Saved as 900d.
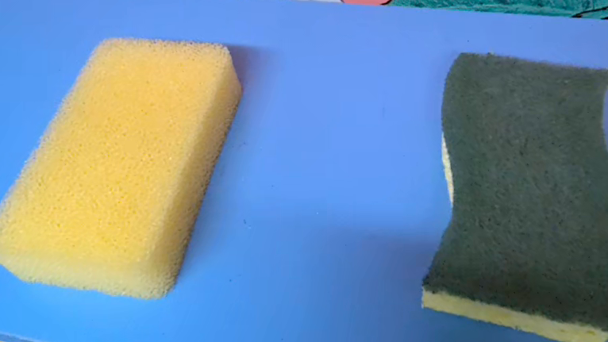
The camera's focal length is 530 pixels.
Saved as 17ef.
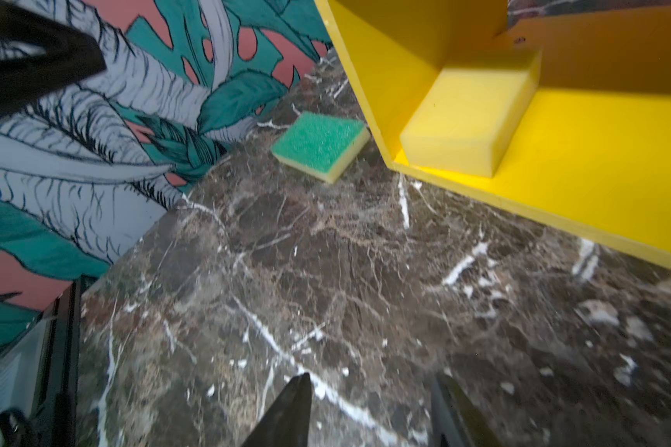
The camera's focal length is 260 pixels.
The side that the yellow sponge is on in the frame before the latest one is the left.
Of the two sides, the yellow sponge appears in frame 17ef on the right.
